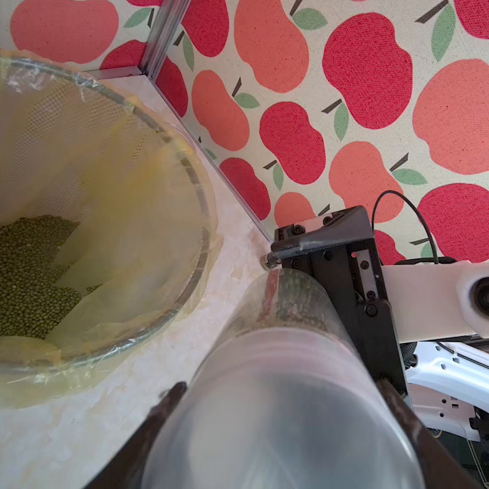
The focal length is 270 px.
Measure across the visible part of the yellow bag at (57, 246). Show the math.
True size ≈ 24.5 cm
Edge pixels: (57, 66), (57, 395)
Apparent size = 395 − 66 = 329 px
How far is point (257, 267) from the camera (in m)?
0.668
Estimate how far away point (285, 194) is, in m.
0.716
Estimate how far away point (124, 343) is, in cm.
19.6
